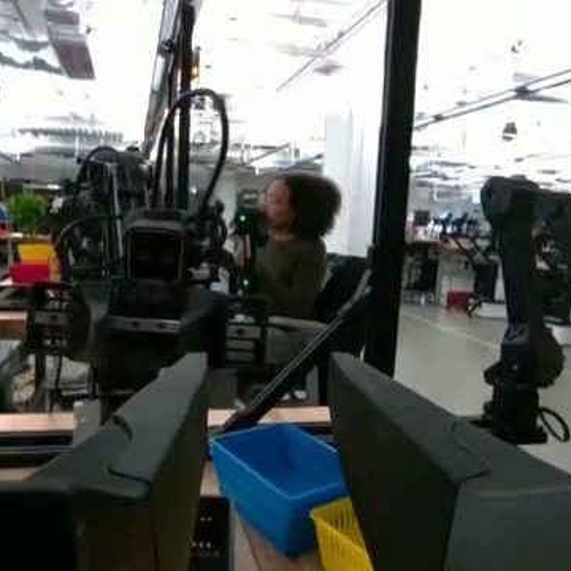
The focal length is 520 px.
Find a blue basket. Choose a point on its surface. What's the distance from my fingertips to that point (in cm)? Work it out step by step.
Where the fingertips would meet: pixel (276, 379), depth ≈ 11.0 cm
Blue basket: pixel (276, 465), depth ≈ 61.4 cm
Ahead = object depth − fingertip depth = 61.4 − 11.0 = 50.4 cm
Right of the fingertips ≈ 4.7 cm
Down from the fingertips ≈ 19.1 cm
Straight-line distance = √(ahead² + right² + down²) = √(50.4² + 4.7² + 19.1²) = 54.1 cm
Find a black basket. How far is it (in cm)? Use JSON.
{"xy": [213, 532], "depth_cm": 46.7}
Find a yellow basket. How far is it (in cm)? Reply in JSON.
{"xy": [340, 538], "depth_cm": 44.4}
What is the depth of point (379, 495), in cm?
7.8
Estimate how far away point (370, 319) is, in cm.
72.2
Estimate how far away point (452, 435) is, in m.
0.069
